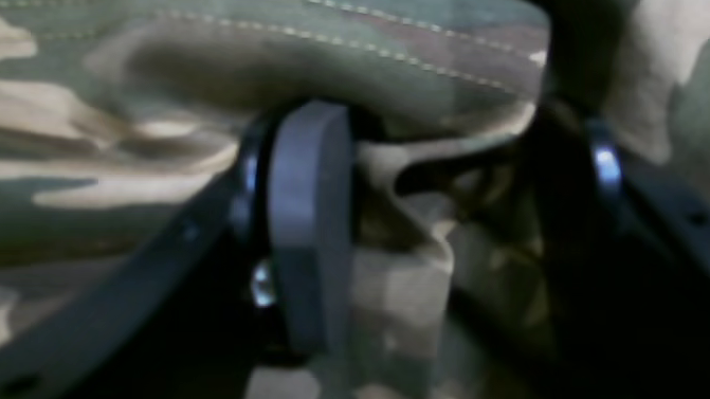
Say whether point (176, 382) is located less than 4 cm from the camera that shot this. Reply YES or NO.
NO
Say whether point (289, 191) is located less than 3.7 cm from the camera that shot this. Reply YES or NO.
NO
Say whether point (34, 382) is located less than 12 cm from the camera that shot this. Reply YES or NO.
YES
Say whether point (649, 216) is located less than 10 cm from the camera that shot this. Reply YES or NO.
YES
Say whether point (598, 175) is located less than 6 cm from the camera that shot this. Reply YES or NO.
NO
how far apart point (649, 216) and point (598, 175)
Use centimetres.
0.9 cm
